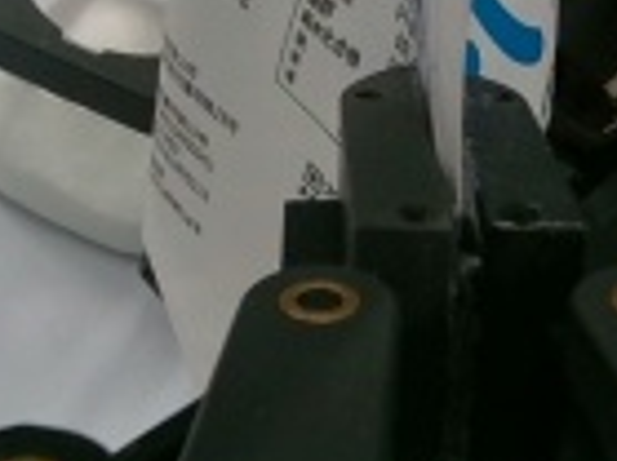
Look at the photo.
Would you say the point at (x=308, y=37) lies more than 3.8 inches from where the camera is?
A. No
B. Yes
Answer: B
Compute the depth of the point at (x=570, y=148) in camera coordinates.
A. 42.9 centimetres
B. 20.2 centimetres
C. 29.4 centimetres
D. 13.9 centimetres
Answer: B
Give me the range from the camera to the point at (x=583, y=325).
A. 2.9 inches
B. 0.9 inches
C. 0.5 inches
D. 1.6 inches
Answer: A
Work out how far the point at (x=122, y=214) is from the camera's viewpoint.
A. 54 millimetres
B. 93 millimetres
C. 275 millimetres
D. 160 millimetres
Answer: C
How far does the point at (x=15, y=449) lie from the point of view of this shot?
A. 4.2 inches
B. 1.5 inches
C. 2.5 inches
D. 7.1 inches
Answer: C
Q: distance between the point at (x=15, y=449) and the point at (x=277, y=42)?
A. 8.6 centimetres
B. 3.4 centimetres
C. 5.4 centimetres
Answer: A
